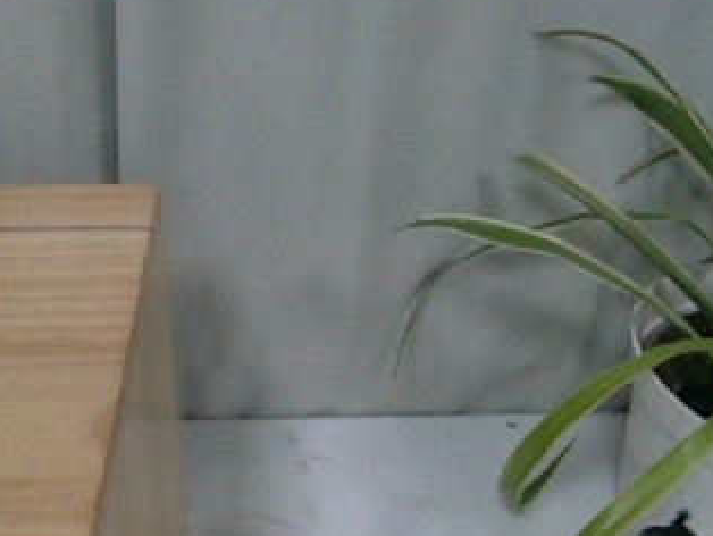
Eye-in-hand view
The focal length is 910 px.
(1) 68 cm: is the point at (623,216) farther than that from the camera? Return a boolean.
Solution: False
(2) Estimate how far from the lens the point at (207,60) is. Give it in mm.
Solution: About 449 mm.
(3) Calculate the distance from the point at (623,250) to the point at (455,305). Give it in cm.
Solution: About 9.9 cm.
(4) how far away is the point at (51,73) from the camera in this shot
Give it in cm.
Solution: About 43.4 cm.
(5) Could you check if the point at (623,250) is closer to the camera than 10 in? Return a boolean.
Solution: False
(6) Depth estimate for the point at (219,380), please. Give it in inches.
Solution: About 23.0 in.
